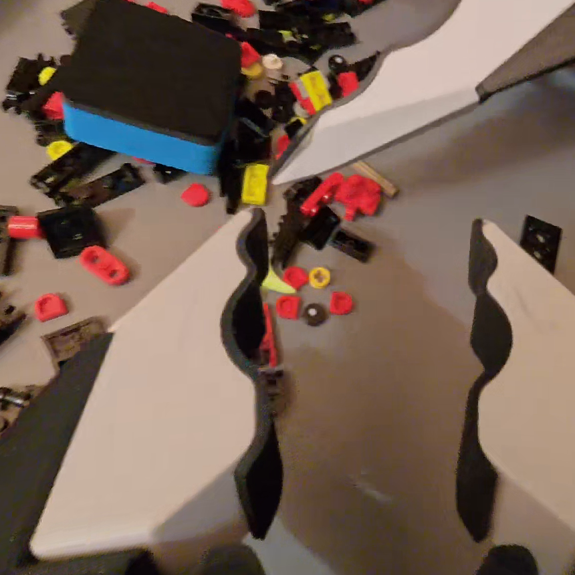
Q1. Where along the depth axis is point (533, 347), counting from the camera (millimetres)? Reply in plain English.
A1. In camera coordinates, point (533, 347) has a depth of 85 millimetres.

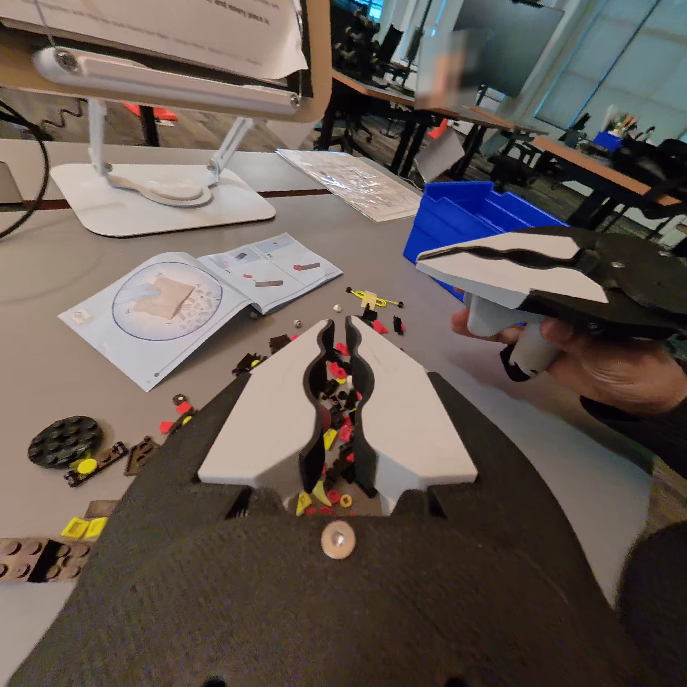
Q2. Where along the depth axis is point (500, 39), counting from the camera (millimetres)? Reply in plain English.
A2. In camera coordinates, point (500, 39) has a depth of 4206 millimetres.

